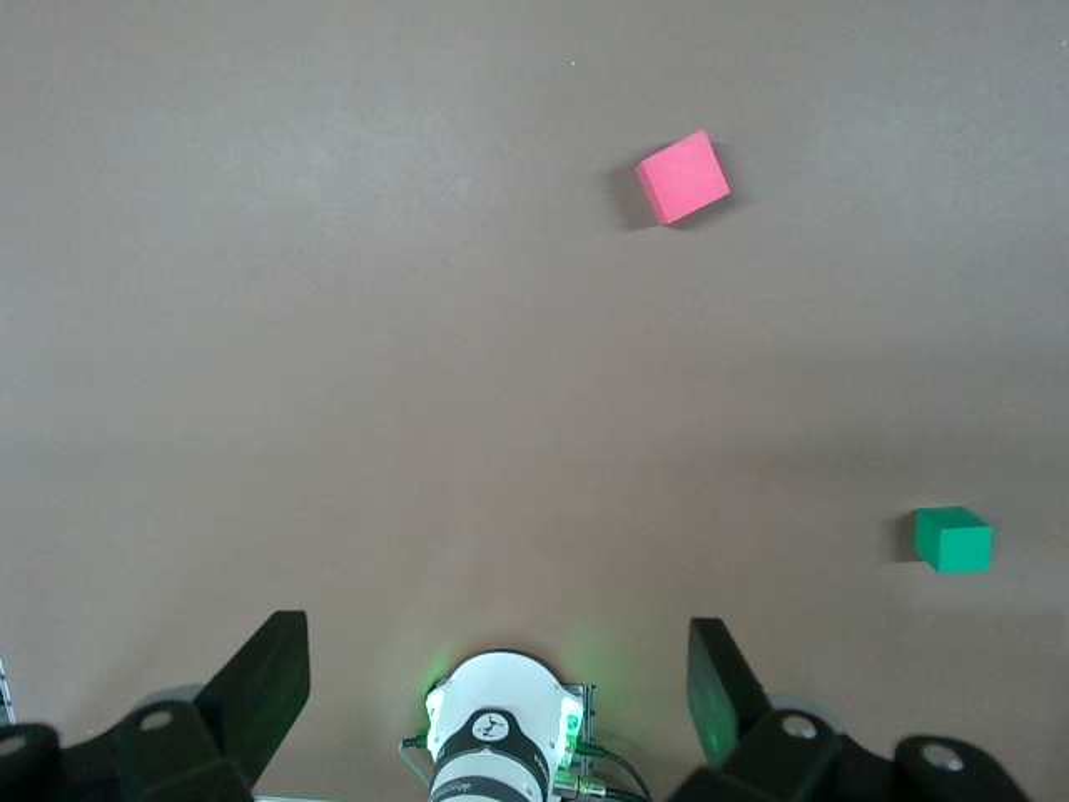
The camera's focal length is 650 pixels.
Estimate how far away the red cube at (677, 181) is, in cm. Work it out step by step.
Real size ≈ 6.9 cm
Edge pixels: (646, 197), (719, 161)
Size in pixels = sqrt((719 - 646)^2 + (197 - 161)^2) = 81 px
Depth = focal length * real size / size in pixels = 650 * 6.9 / 81 = 55.4 cm
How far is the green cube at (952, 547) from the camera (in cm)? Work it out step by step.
Real size ≈ 7.0 cm
Edge pixels: (952, 507), (952, 573)
Size in pixels = 573 - 507 = 66 px
Depth = focal length * real size / size in pixels = 650 * 7.0 / 66 = 68.9 cm
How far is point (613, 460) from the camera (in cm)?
69.6
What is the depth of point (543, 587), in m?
0.739
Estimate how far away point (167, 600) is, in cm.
77.6
